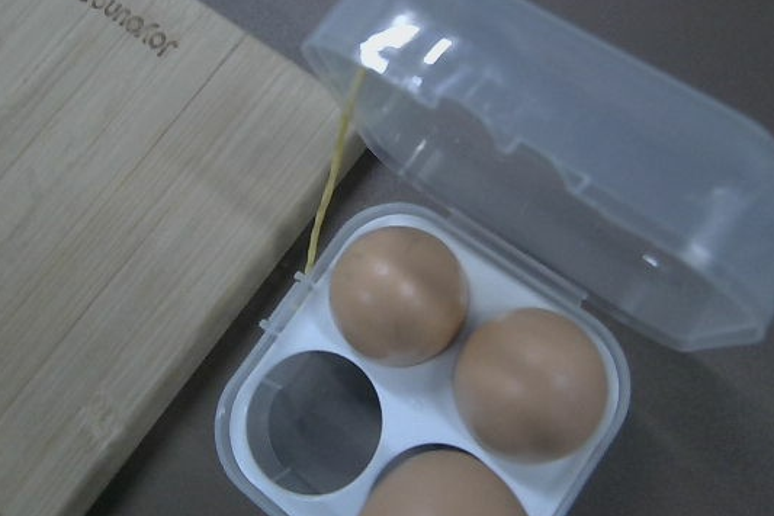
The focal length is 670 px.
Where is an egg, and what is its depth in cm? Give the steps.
Position in the image: (400, 294)
Edge pixels: (368, 233), (429, 356)
Size in pixels = √((429 − 368)² + (356 − 233)²) = 137 px
Real size ≈ 4.1 cm
Distance = focal length × real size ÷ size in pixels = 670 × 4.1 ÷ 137 = 20.1 cm
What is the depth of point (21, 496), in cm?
23.3
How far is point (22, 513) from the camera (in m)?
0.231
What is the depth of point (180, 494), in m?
0.240
